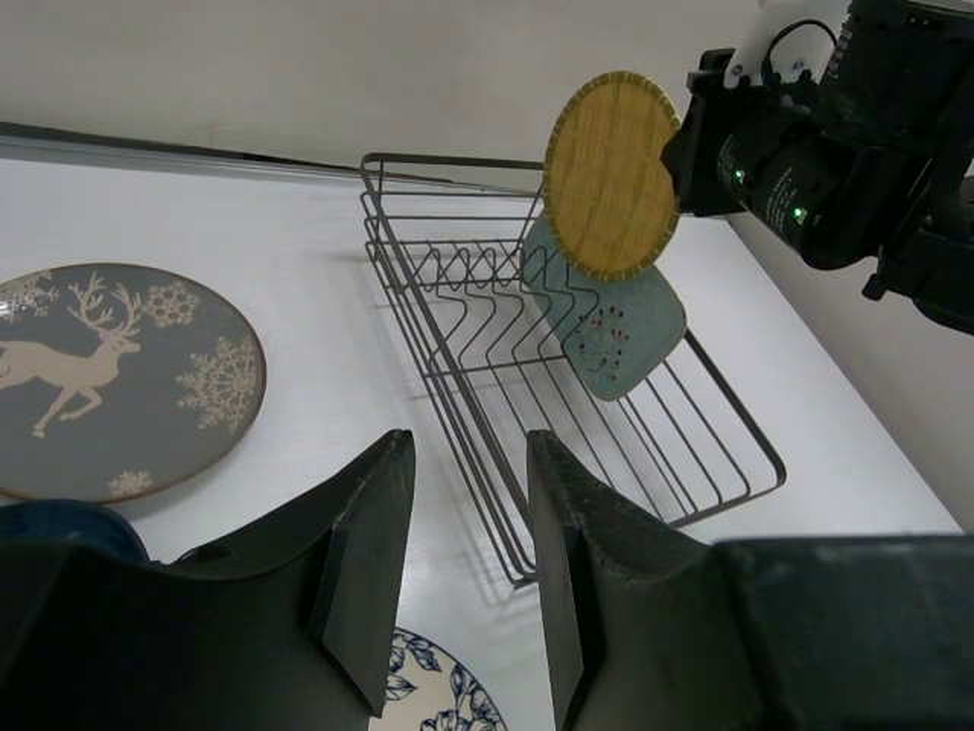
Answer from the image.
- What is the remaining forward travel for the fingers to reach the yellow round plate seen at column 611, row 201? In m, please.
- I'd say 0.370 m.
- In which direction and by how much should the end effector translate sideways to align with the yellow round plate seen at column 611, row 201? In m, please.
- My estimate is 0.114 m right.
